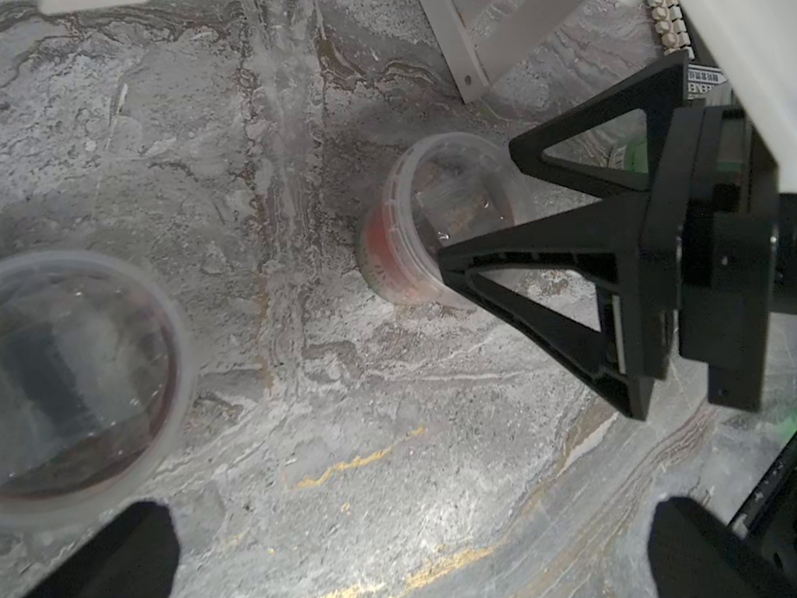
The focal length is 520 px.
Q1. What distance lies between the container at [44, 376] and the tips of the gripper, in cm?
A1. 11.0

